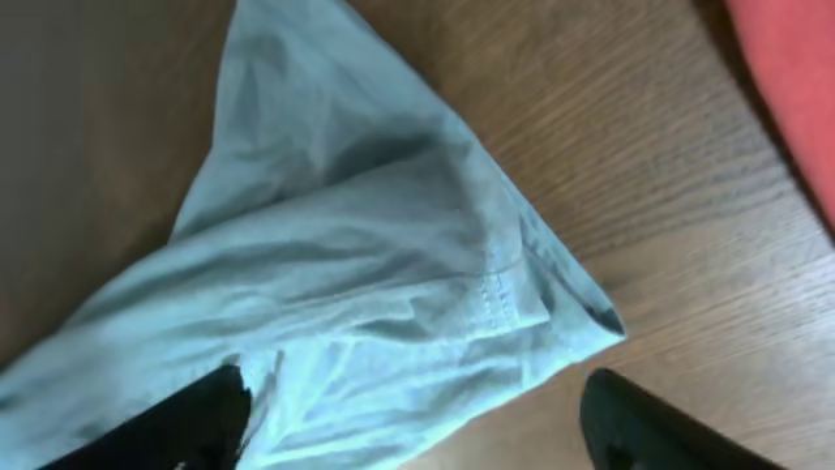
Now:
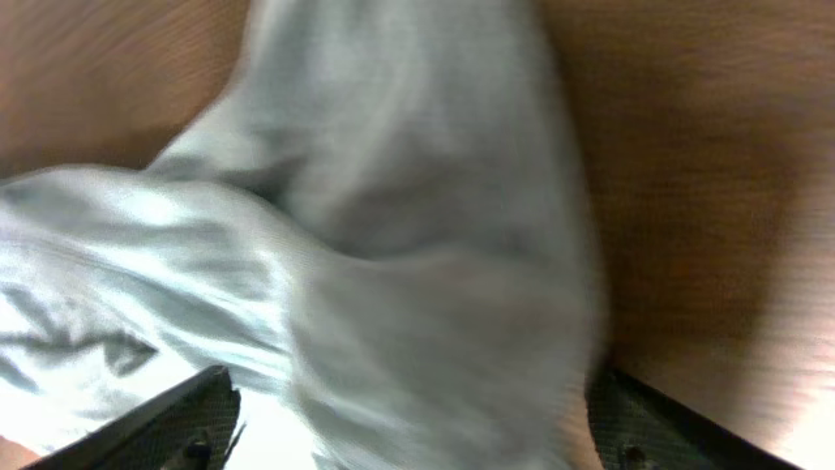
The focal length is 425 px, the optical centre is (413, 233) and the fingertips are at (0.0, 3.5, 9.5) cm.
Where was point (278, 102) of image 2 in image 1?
[248, 134]
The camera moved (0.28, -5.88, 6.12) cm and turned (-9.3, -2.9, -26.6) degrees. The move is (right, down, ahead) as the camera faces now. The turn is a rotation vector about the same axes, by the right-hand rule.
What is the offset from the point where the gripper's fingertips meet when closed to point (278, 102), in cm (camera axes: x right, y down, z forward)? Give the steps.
In image 1: (248, 134)
Lens distortion: small
Without the rotation = (248, 134) rotated by (9.3, 2.9, 26.6) degrees = (342, -1)
Parallax in y = -1 - 102 = -103 px
Pixels from centre = -1 - 233 = -234 px
Depth = (focal length * move down - pixels from centre * move ahead) / parallax = (425 * (-5.88) - (-234) * 6.12) / (-103) = (-2499 - (-1432.08)) / (-103) = -1066.92 / (-103) = 10.4 cm
Right of the camera = (x - centre x) * depth / focal length = (278 - 413) * 10.4 / 425 = -3.3 cm
Down from the camera = (y - centre y) * depth / focal length = (102 - 233) * 10.4 / 425 = -3.2 cm
From the fingertips = (right, down, depth) - fingertips = (-3.3, -3.2, 10.4) - (0.0, 3.5, 9.5) = (-3.3, -6.7, 0.9) cm
Between the fingers? no
